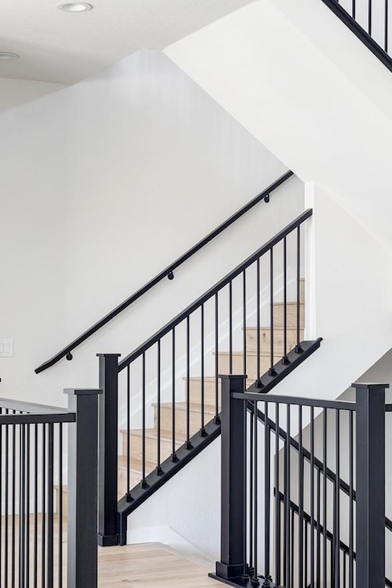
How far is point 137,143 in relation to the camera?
644cm

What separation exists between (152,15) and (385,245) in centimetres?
225

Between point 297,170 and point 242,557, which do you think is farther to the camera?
point 297,170

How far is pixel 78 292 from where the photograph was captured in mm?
6132

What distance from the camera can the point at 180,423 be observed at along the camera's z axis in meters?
5.90

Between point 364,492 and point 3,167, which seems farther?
point 3,167

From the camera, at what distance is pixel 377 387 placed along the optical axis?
3496mm

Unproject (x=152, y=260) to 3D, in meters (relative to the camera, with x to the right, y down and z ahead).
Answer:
(-0.31, -0.24, 6.44)

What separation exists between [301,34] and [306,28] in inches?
1.6

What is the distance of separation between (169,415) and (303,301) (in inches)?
50.3

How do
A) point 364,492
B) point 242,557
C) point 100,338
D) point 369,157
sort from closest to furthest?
point 364,492 < point 242,557 < point 369,157 < point 100,338

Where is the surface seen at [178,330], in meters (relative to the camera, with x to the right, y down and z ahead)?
(-0.12, 0.27, 6.48)

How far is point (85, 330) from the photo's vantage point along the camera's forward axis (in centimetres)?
615

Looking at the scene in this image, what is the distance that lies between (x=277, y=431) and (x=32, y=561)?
139 cm

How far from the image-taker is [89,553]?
3.01m

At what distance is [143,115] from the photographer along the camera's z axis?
6483 millimetres

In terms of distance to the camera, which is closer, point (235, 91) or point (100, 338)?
point (235, 91)

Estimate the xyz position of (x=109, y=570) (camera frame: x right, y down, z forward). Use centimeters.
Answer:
(-43, 139, 446)

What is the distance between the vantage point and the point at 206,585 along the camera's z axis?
4.20 meters

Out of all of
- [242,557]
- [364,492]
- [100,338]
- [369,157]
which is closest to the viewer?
[364,492]

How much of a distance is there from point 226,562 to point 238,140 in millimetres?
3614

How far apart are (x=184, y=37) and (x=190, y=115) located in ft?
5.59

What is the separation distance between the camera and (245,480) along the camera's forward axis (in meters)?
4.38
